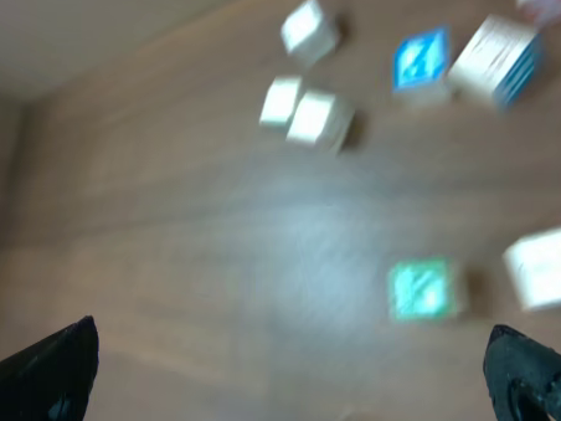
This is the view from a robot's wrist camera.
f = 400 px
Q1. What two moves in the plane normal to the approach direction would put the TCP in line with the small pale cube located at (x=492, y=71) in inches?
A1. 4.3 inches to the right, then 1.7 inches up

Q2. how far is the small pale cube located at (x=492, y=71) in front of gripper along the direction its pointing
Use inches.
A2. 6.3 inches

